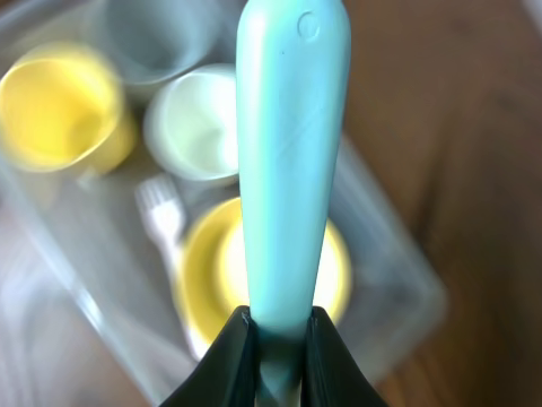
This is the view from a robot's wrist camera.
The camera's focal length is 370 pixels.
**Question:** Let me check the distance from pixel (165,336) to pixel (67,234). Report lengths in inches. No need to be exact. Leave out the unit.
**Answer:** 5

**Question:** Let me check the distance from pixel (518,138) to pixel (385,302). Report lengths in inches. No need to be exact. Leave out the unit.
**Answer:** 9

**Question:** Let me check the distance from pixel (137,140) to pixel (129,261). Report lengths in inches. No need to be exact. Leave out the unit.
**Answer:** 4

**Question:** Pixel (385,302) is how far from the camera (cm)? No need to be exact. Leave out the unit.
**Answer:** 33

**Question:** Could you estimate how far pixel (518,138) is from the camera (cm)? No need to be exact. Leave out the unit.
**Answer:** 37

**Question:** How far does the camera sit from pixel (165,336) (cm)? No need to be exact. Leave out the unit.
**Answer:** 31

